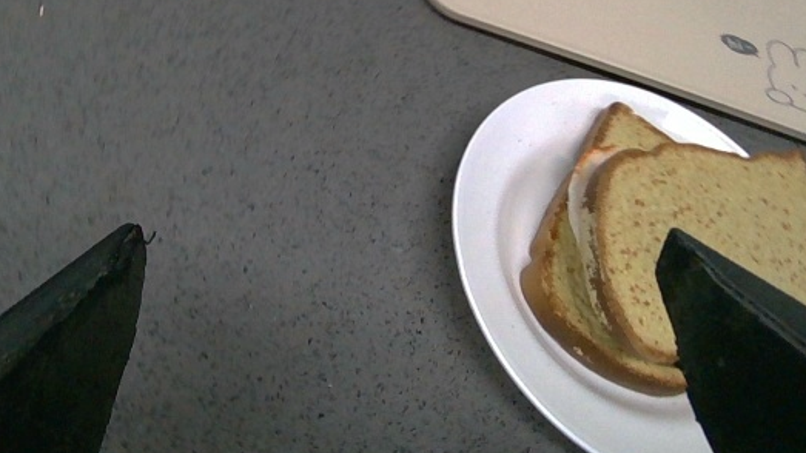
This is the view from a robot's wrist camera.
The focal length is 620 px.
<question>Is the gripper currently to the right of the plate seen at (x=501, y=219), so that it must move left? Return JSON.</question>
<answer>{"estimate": false}</answer>
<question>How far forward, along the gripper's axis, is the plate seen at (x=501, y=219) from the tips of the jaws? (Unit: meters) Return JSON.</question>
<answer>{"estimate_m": 0.188}</answer>
